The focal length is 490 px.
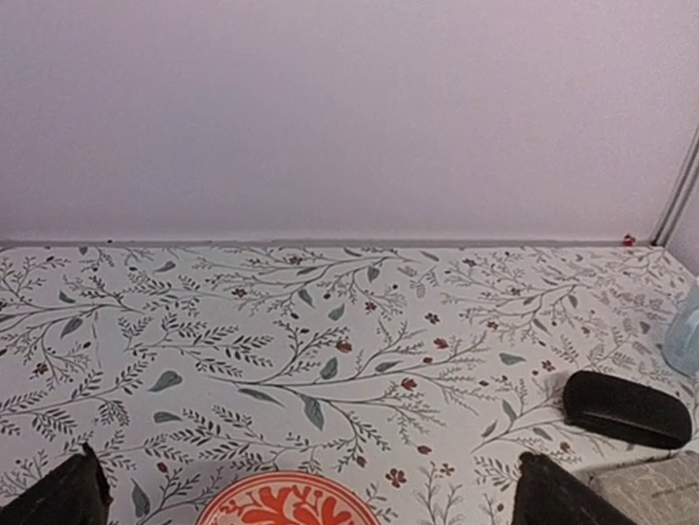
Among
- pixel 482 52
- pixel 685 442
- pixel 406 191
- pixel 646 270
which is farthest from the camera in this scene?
pixel 646 270

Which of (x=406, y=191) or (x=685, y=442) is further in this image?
(x=406, y=191)

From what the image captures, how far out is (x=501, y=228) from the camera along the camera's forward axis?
2.408ft

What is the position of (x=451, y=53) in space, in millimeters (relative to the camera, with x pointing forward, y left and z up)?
(548, -127, 251)

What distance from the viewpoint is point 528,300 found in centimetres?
60.5

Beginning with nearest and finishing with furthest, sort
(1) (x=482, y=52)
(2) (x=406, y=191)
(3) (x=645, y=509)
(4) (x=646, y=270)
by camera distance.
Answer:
(3) (x=645, y=509) → (1) (x=482, y=52) → (2) (x=406, y=191) → (4) (x=646, y=270)

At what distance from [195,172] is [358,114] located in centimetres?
20.4

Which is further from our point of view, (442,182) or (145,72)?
(442,182)

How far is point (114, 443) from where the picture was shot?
333 millimetres

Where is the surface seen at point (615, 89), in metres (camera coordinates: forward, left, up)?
(0.648, -0.414, 0.259)

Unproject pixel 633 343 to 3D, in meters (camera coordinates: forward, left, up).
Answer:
(0.567, -0.375, -0.109)

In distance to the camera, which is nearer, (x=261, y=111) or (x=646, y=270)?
(x=261, y=111)

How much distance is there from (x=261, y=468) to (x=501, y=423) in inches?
8.78

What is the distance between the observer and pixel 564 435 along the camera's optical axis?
426 millimetres

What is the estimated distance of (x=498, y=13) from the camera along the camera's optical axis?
531 mm

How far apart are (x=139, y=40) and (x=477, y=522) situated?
1.793 feet

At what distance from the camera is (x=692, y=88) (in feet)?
2.283

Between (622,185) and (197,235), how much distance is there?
0.705m

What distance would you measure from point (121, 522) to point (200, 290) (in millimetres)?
271

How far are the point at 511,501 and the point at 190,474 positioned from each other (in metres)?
0.258

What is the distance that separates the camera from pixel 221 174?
55.5 cm

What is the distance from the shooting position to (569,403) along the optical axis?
0.435 metres

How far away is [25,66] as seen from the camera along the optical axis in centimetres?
40.9
